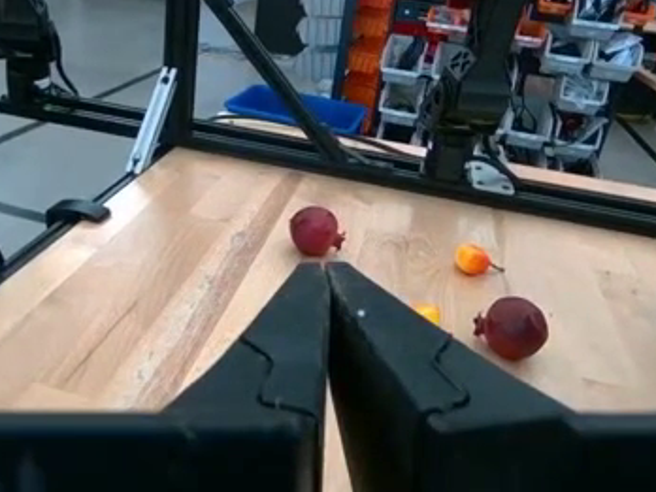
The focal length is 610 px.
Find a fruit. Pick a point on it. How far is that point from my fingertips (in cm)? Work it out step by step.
Where the fingertips would meet: at (320, 289), depth ≈ 10.9 cm
Fruit: at (511, 327), depth ≈ 47.1 cm
Ahead = object depth - fingertip depth = 47.1 - 10.9 = 36.2 cm
Right of the fingertips ≈ 18.3 cm
Down from the fingertips ≈ 9.1 cm
Total distance = √(ahead² + right² + down²) = √(36.2² + 18.3² + 9.1²) = 41.6 cm
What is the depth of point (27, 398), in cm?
39.7
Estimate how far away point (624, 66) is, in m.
2.111
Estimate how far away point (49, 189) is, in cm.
258.0
